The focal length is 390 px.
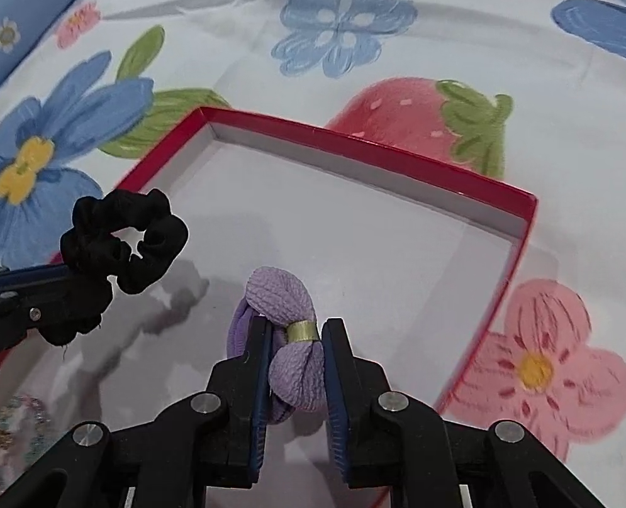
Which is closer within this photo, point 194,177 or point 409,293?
point 409,293

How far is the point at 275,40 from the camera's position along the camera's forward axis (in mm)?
274

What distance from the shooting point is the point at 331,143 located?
0.629 ft

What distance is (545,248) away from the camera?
0.493 ft

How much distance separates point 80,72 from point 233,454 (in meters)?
0.416

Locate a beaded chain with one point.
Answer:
[18, 425]

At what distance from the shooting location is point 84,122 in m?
0.280

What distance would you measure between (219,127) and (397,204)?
5.22 inches

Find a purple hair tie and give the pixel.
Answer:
(289, 319)

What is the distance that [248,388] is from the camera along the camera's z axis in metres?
0.085

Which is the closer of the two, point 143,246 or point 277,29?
point 143,246

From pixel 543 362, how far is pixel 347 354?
9.0 centimetres

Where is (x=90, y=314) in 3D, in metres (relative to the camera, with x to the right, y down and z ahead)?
(-0.097, 0.028, 0.148)

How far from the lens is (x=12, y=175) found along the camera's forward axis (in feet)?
0.931

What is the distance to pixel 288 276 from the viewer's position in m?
0.132

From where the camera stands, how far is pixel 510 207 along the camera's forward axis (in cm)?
14.6

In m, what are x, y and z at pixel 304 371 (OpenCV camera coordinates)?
(-0.002, 0.036, 0.114)

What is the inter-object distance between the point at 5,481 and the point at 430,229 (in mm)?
277

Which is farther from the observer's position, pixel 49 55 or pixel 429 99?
pixel 49 55
